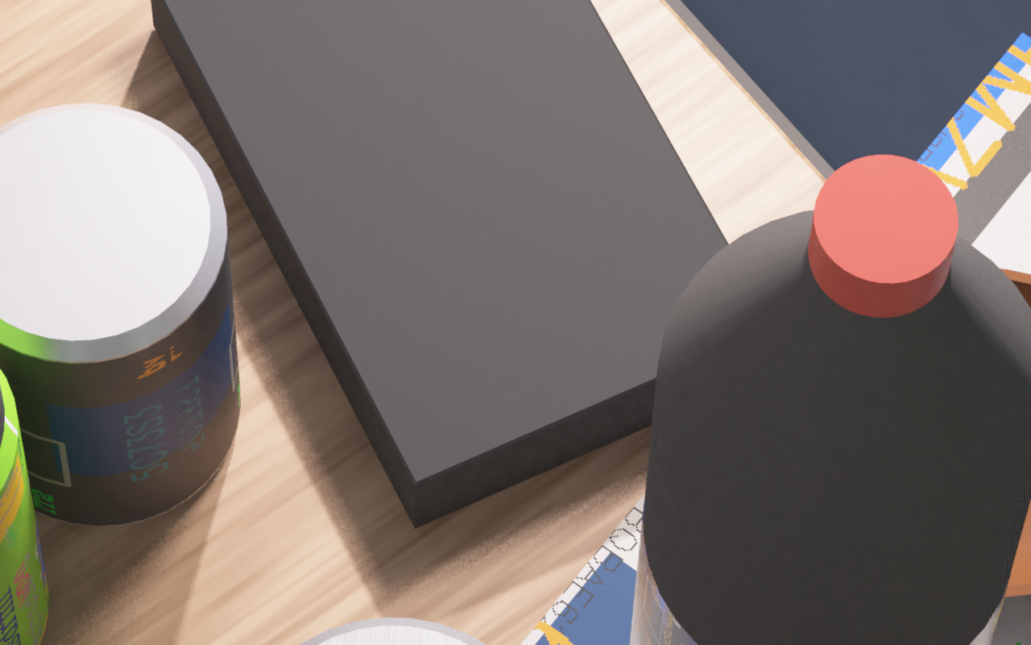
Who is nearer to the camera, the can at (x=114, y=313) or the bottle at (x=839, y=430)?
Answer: bottle
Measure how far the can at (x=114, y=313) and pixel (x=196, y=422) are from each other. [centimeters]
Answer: 7
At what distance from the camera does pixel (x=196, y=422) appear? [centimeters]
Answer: 127
